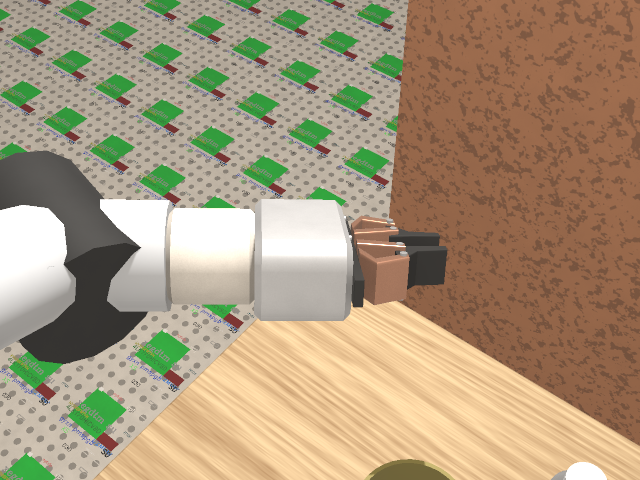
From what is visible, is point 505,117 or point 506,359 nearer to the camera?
point 505,117

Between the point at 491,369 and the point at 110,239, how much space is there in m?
0.427

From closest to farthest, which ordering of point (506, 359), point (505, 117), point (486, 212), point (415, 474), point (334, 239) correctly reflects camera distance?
1. point (334, 239)
2. point (415, 474)
3. point (505, 117)
4. point (486, 212)
5. point (506, 359)

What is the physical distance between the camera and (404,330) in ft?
2.664

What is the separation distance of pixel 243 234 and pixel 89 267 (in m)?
0.091

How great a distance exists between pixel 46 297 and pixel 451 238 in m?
0.592

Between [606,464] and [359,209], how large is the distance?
1526mm

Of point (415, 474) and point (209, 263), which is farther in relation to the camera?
point (415, 474)

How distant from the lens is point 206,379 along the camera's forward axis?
77.6cm

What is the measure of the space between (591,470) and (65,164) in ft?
1.397

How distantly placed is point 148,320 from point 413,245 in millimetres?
1518

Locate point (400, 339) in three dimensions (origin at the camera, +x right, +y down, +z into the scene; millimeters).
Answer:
(76, 94, 805)

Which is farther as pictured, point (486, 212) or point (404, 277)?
point (486, 212)

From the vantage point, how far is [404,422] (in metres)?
0.747

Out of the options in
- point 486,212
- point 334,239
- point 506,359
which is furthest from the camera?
point 506,359

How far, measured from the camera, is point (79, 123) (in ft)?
8.005

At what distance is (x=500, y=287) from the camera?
95.6cm

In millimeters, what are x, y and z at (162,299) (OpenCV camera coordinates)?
(-94, 35, 506)

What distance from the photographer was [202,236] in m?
0.504

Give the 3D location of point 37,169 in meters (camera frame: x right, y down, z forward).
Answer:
(-0.171, -0.043, 0.513)

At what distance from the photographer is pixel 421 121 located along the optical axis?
34.37 inches

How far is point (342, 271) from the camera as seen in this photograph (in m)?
0.488

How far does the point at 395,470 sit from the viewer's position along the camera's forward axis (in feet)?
2.057
